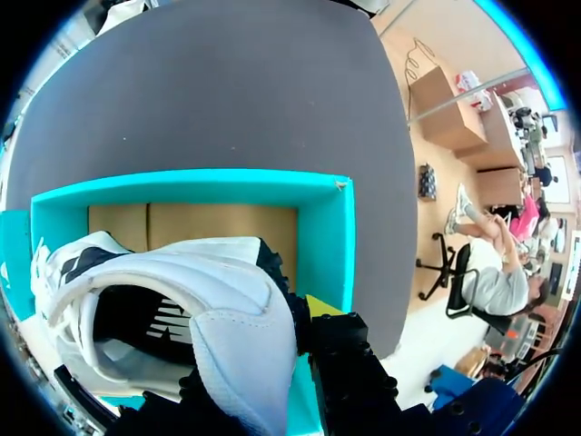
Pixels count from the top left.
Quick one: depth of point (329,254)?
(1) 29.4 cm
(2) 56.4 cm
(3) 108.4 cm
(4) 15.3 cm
(4) 15.3 cm

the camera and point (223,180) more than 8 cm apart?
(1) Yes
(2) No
(1) Yes

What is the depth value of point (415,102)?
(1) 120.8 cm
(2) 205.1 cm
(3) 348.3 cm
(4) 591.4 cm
(1) 120.8 cm

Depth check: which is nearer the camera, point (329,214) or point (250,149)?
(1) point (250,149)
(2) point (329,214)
(2) point (329,214)

